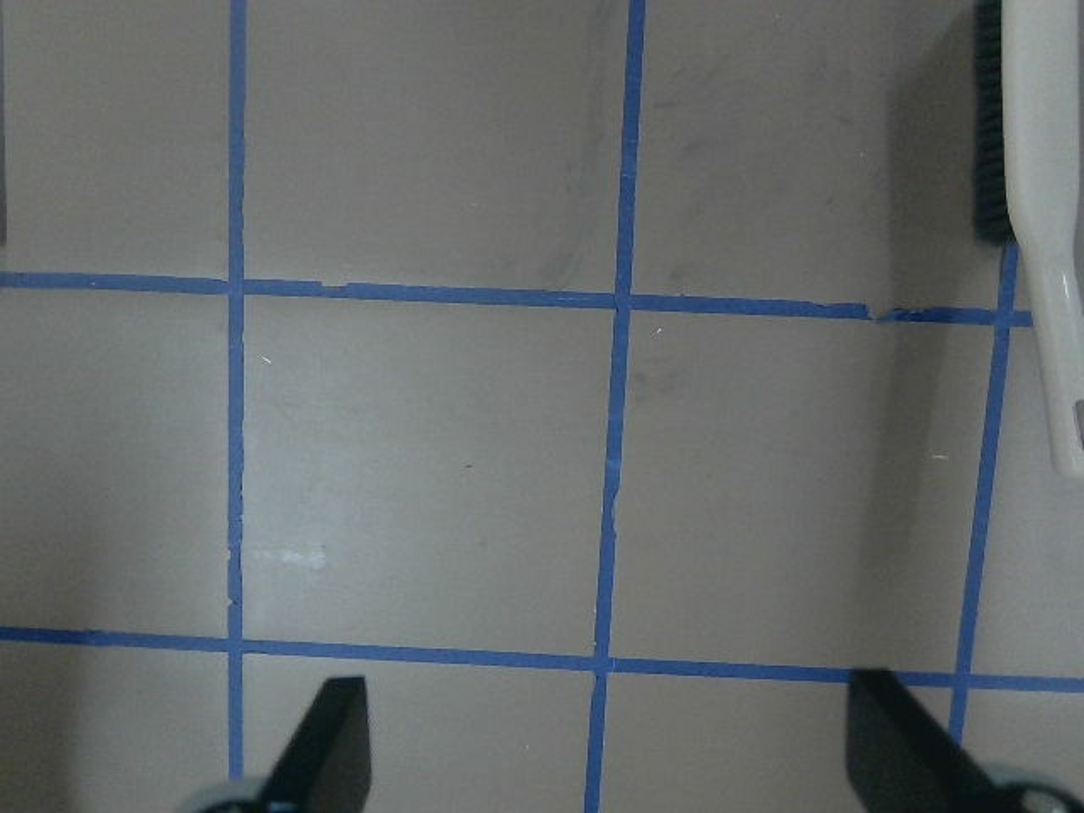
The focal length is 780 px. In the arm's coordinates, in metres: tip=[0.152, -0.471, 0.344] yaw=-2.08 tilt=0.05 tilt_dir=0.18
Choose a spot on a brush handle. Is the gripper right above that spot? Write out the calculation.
Brush handle: pixel (1040, 38)
Going straight down, the gripper lands at: (582, 465)
Offset right in the picture ≈ 0.247 m
Offset up in the picture ≈ 0.238 m
Picture right, in the arm's axes = (cos(yaw), sin(yaw)) = (cos(-2.08), sin(-2.08)) = (-0.487, -0.873)
Picture up, in the arm's axes = (-sin(yaw), cos(yaw)) = (0.873, -0.487)
Move = offset right × picture right + offset up × picture up = 0.247 × (-0.487, -0.873) + 0.238 × (0.873, -0.487) = (0.087, -0.332) m
Target = tip + move = (0.152, -0.471) + (0.087, -0.332) = (0.239, -0.803) m
Distance to move = √(0.087² + (-0.332)²) = 0.343 m
Lined up (within 0.02 m)? 0.343 ≥ 0.02, so no
